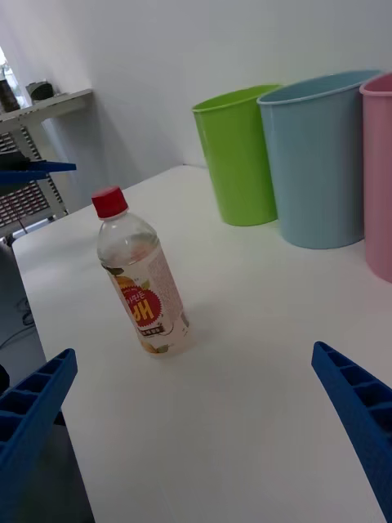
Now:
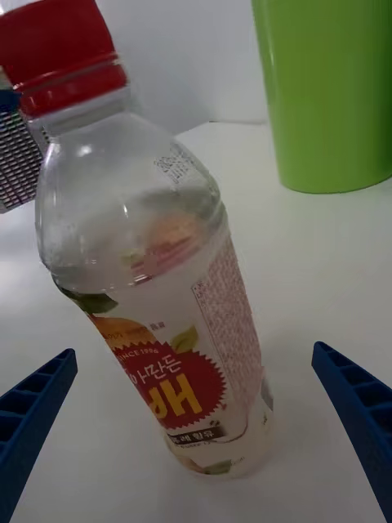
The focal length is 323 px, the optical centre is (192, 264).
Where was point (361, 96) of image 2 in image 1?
[256, 171]
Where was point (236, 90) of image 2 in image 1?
[199, 142]
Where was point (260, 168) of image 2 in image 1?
[210, 205]
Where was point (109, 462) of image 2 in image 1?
[113, 359]
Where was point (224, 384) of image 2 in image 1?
[161, 304]
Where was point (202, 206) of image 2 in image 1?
[149, 241]
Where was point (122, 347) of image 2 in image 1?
[124, 287]
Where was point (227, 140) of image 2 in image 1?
[192, 181]
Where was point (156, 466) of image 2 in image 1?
[136, 357]
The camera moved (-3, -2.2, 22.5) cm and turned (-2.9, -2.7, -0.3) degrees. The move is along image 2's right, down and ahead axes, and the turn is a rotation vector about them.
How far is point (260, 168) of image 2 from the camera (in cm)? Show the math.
Match in image 1: (210, 205)
Lens distortion: small
Without the rotation = (210, 205) rotated by (2.9, 2.7, 0.3) degrees = (226, 188)
Disparity in x = 226 - 260 = -34 px
Pixels from centre = 226 - 192 = 34 px
Depth = (focal length · move right - pixels from centre · move ahead) / disparity = (323 · (-3) - 34 · 22.5) / (-34) = (-969 - 765) / (-34) = -1734 / (-34) = 51.0 cm
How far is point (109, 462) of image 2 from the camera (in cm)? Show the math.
Match in image 1: (113, 359)
Lens distortion: too large to triangulate
Estimated depth ≈ 19.4 cm
